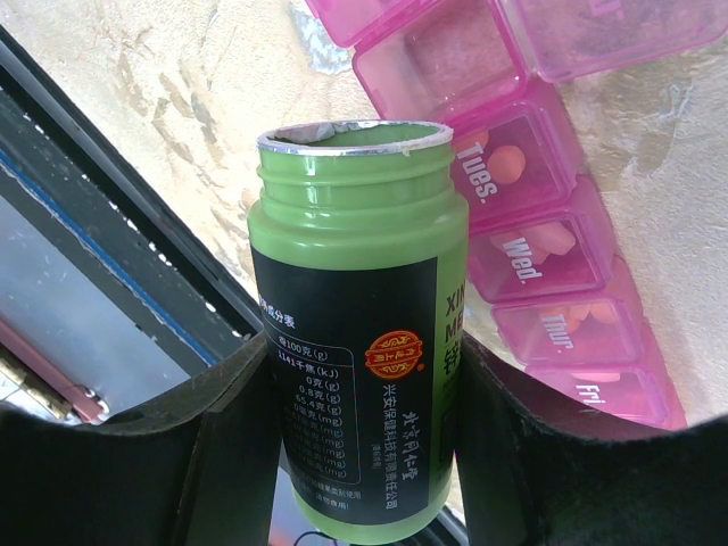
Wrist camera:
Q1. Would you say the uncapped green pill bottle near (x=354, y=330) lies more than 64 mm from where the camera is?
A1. yes

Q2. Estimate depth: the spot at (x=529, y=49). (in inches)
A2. 3.7

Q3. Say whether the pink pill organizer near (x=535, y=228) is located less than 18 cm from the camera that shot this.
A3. yes

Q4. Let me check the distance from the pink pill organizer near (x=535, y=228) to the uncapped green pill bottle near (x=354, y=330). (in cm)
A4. 6.0

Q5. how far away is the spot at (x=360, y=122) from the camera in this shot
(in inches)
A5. 4.3

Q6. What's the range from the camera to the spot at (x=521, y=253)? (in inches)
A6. 4.9

